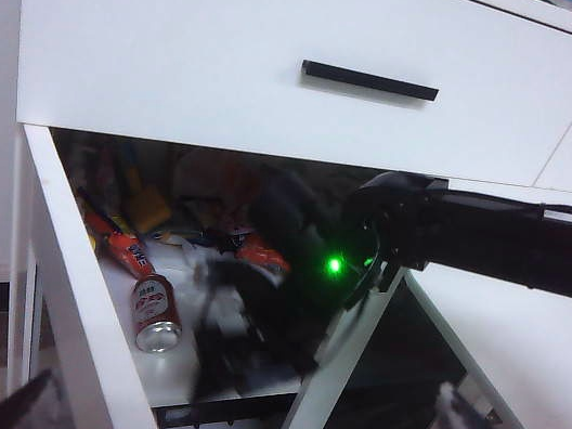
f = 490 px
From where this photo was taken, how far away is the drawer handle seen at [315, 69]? 43.9 cm.
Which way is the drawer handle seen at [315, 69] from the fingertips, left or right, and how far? 2.4 cm right.
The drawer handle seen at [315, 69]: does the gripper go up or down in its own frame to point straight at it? Down.
